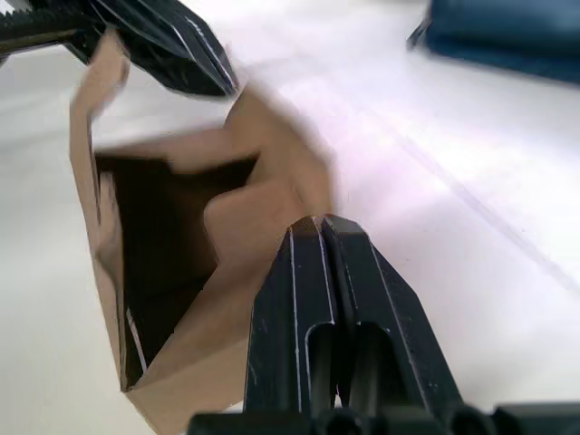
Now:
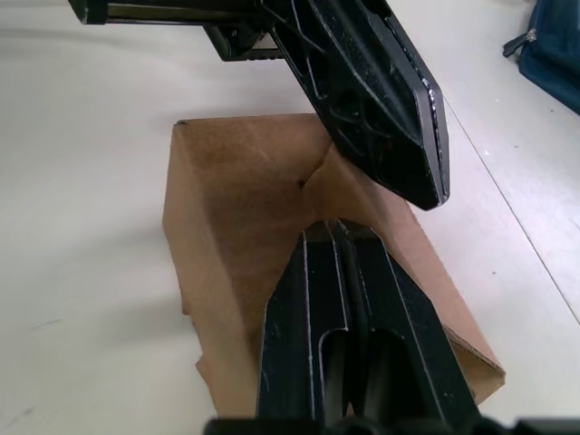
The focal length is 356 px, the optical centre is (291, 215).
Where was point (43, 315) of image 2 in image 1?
[14, 353]
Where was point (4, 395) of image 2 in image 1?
out of view
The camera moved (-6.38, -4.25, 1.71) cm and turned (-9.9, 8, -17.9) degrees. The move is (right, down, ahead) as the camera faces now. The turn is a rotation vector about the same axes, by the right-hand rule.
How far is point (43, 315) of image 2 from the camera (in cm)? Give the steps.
In image 1: (14, 353)
Lens distortion: too large to triangulate
Depth ≈ 12.1 cm
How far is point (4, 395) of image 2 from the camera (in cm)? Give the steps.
In image 1: out of view, so can't triangulate
Depth ≈ 10.7 cm
